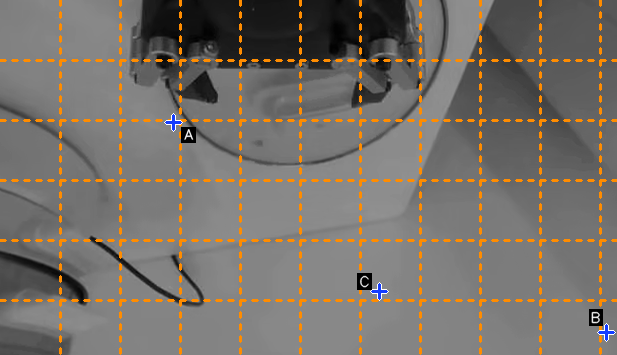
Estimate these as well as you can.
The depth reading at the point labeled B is 52.1 cm.
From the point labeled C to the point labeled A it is 43.1 cm.
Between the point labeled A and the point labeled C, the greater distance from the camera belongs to the point labeled C.
